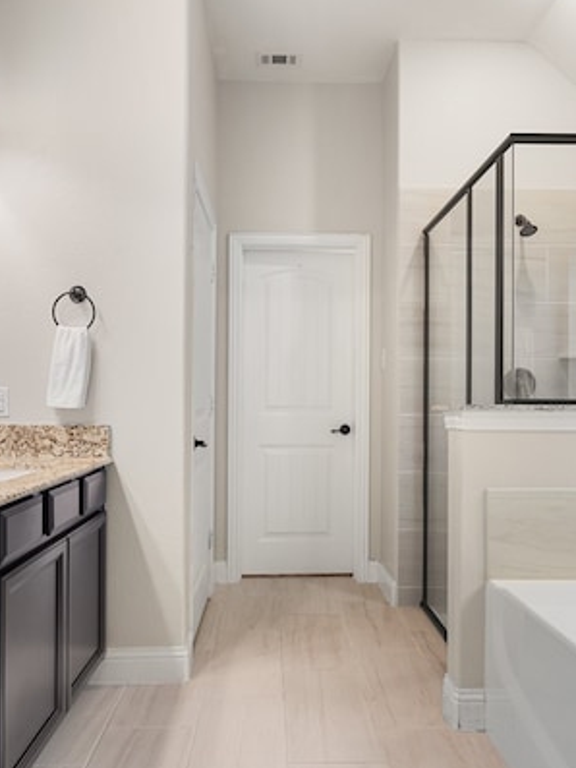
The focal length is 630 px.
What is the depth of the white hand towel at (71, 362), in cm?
229.5
